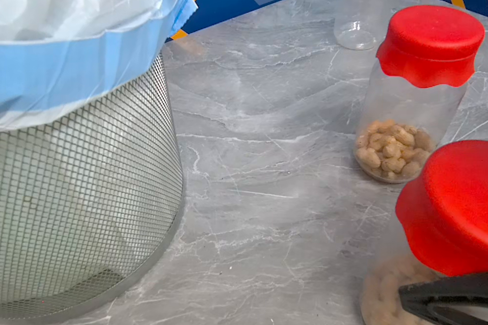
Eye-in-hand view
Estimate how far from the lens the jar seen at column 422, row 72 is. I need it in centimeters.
About 24.3 centimeters from the camera.
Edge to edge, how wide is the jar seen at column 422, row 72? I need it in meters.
Best guess: 0.070 meters.
